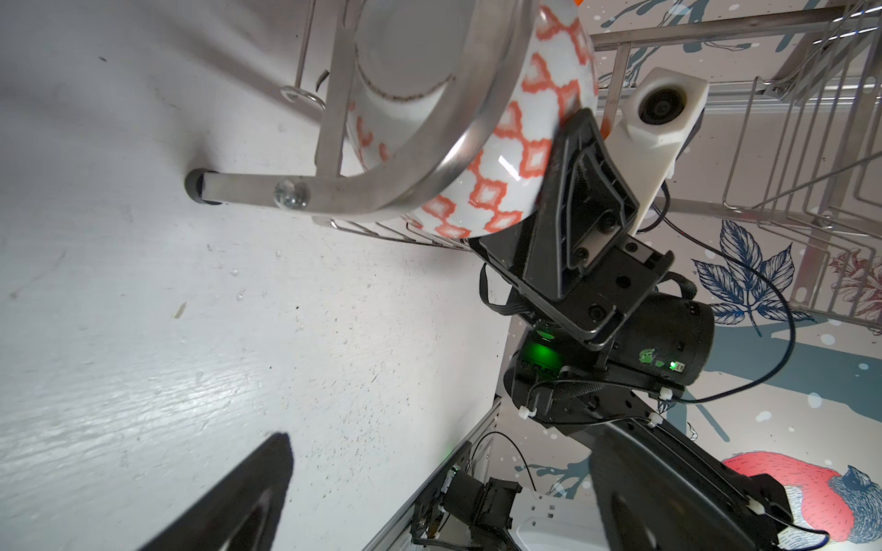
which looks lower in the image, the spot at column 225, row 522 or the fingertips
the spot at column 225, row 522
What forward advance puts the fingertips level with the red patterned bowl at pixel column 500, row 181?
around 0.053 meters
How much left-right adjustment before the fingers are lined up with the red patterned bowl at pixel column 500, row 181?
right by 0.024 meters
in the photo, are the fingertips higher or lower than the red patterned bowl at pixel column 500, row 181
lower
